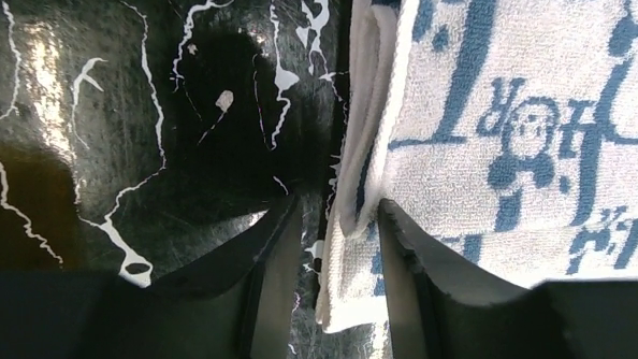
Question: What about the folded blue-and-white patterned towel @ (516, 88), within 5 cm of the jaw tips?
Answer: no

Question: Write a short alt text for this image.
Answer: Dark gripper fingers at the folded edge of a patterned cloth on a shiny, veined black surface.

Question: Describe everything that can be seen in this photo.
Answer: A folded white towel with a blue woven pattern, including a small cartoon-like figure, lies on a glossy black surface with white marble-like veins. Two dark gripper fingers reach in from the bottom edge, near the towel's folded edge. Light reflects off parts of the shiny surface.

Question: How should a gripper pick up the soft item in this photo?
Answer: Pinch the layers together firmly at the folded edge and lift slowly so that it doesn't unfold.

